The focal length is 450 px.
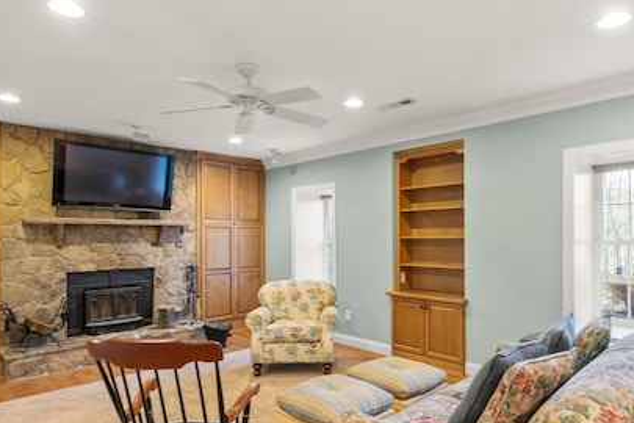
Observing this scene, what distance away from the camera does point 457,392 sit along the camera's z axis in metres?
2.60

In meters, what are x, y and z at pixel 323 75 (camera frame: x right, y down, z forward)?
(0.05, -1.00, 3.42)

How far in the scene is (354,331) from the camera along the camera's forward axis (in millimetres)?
5540

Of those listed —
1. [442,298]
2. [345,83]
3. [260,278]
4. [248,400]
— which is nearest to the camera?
[248,400]

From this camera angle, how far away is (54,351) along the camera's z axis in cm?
462

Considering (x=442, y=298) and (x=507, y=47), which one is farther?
(x=442, y=298)

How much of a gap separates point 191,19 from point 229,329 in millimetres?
4025

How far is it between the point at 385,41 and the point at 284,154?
3857 mm

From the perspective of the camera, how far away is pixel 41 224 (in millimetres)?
5015

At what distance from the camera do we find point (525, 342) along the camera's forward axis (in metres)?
2.00

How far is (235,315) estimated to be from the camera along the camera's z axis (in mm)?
6599

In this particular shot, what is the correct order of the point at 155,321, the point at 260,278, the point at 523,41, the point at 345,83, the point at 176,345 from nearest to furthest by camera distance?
the point at 176,345, the point at 523,41, the point at 345,83, the point at 155,321, the point at 260,278

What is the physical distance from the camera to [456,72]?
3.34 metres

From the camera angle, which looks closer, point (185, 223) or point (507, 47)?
point (507, 47)

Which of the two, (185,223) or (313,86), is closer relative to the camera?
(313,86)

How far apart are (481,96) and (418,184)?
59.1 inches

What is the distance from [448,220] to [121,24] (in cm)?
360

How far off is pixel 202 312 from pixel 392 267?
2.79 meters

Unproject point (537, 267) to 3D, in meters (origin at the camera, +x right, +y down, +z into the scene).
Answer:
(1.95, 0.50, 3.85)

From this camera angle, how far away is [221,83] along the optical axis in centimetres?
356

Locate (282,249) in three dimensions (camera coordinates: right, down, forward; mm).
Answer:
(-504, 590, 6685)

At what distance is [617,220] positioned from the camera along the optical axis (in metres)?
3.70

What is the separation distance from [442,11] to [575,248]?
2326 mm
